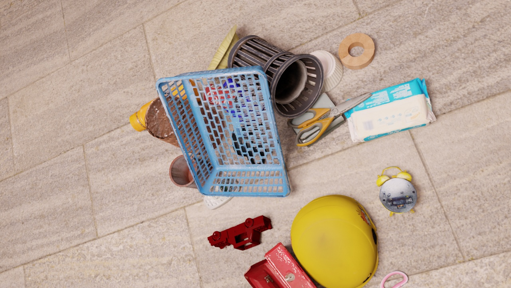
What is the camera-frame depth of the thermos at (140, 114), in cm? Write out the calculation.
Edges: (132, 126), (194, 83)
Actual span across the view ≈ 23.8 cm
Apparent span = √((194 − 132)² + (126 − 83)²) = 75 px
Focal length ≈ 370 px
Depth = focal length × actual span / apparent span = 370 × 23.8 / 75 = 117.4 cm
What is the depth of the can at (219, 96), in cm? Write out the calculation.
Edges: (202, 96), (237, 96)
Actual span across the view ≈ 9.5 cm
Apparent span = 237 − 202 = 35 px
Depth = focal length × actual span / apparent span = 370 × 9.5 / 35 = 100.4 cm
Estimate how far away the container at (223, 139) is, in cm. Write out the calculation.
Edges: (208, 70), (235, 196)
Actual span across the view ≈ 31.6 cm
Apparent span = √((235 − 208)² + (196 − 70)²) = 129 px
Depth = focal length × actual span / apparent span = 370 × 31.6 / 129 = 90.6 cm
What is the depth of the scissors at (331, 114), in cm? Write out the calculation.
Edges: (297, 134), (371, 95)
Actual span across the view ≈ 21.1 cm
Apparent span = √((371 − 297)² + (134 − 95)²) = 84 px
Depth = focal length × actual span / apparent span = 370 × 21.1 / 84 = 92.9 cm
